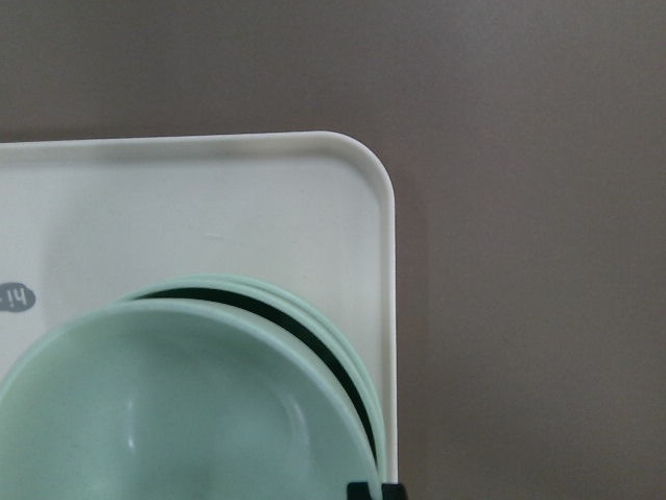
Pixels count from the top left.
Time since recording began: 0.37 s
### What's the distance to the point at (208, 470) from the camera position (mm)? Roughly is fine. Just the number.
201

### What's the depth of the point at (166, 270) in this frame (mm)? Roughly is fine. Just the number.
246

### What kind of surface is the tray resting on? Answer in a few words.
A plain grey-brown surface

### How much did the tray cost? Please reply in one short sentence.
I can't tell the tray's price from this photo.

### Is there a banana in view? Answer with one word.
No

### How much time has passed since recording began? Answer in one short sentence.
It has been 0.37 s since recording began.

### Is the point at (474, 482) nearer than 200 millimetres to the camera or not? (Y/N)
N

